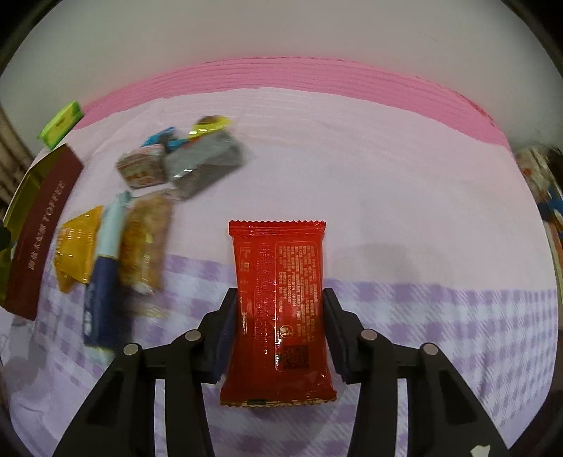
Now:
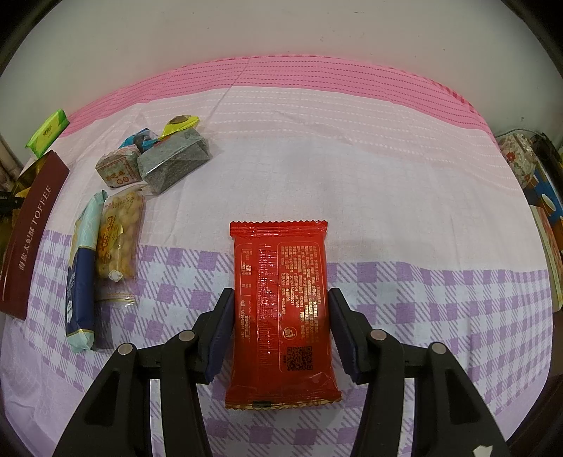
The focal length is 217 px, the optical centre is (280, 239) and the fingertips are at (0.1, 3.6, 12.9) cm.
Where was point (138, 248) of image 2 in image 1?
[166, 258]
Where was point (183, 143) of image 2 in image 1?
[215, 147]
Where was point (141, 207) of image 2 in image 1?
[168, 213]
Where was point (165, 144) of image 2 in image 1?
[195, 146]
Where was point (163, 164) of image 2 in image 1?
[193, 167]
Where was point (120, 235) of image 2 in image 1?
[147, 243]
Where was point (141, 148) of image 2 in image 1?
[167, 148]
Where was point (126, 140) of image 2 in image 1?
[150, 138]
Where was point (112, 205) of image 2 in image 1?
[137, 209]
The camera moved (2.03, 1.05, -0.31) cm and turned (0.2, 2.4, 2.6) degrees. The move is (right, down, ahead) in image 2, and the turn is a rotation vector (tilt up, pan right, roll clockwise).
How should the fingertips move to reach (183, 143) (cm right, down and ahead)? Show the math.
Same point in image 1: (215, 147)
Lens distortion: too large to triangulate
Estimated depth ~ 15.3 cm
Right of the camera ~ -8.0 cm
Down from the camera ~ -7.8 cm
From the fingertips = (right, down, depth) - fingertips = (-8.0, -7.8, 15.3) - (0.1, 3.6, 12.9) = (-8.1, -11.4, 2.4) cm
Between the fingers? no
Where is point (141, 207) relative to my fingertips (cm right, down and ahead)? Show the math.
Same point in image 1: (168, 213)
Lens distortion: too large to triangulate
Estimated depth ~ 14.3 cm
Right of the camera ~ -10.9 cm
Down from the camera ~ -2.5 cm
From the fingertips = (right, down, depth) - fingertips = (-10.9, -2.5, 14.3) - (0.1, 3.6, 12.9) = (-11.0, -6.1, 1.4) cm
Between the fingers? no
